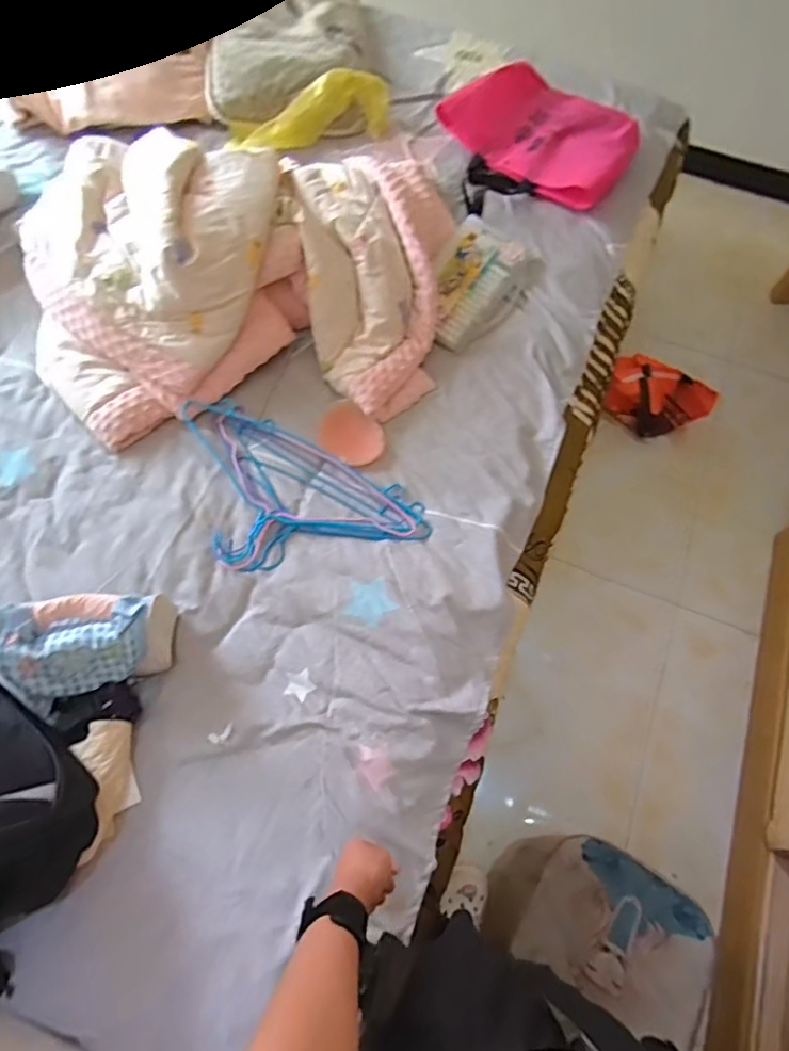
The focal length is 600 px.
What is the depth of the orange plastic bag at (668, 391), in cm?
155.9
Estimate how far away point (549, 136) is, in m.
1.199
